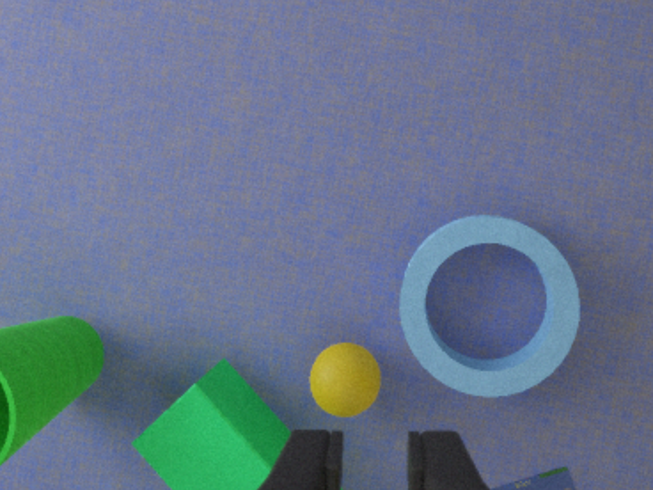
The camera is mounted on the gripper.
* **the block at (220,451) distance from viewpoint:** 396 mm
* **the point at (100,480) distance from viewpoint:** 470 mm
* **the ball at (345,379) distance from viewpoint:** 393 mm
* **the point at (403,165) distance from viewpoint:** 415 mm
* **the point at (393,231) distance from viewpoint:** 421 mm
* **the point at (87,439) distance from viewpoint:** 468 mm
